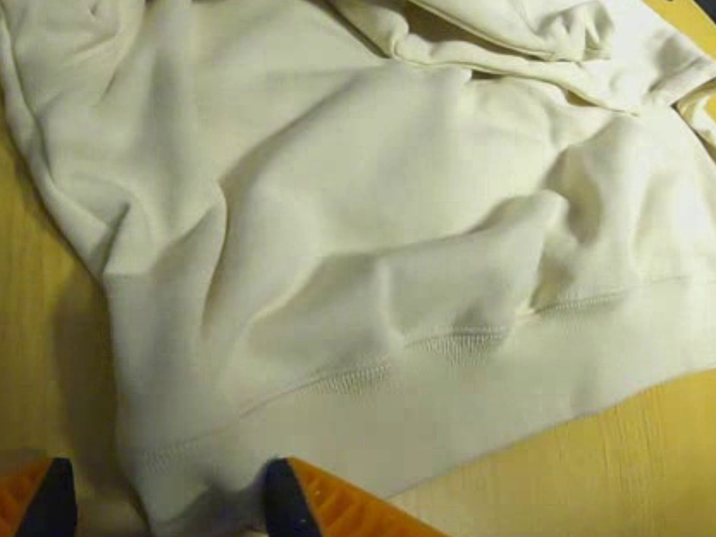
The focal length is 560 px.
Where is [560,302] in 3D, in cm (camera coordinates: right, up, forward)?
(8.0, -1.5, 20.5)

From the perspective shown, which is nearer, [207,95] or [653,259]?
[207,95]

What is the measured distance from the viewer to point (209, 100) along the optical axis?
0.653 ft

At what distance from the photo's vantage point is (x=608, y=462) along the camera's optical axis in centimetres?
20.4

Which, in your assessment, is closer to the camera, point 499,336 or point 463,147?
point 499,336

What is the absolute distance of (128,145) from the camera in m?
0.175

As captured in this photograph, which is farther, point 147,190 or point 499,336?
point 499,336

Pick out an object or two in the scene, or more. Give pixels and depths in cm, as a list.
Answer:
- garment (389,198): 19.9 cm

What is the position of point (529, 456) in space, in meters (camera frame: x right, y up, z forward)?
(0.069, -0.078, 0.191)

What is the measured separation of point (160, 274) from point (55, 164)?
0.059 m

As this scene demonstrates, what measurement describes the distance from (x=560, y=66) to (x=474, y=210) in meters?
0.144

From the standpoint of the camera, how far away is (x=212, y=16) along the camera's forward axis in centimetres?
22.4

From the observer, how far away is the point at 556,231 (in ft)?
0.710

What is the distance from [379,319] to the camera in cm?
17.4

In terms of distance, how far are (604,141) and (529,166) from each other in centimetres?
5.4

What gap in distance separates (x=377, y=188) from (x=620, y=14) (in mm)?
399

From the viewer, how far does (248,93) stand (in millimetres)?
208

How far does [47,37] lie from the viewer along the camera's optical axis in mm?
169
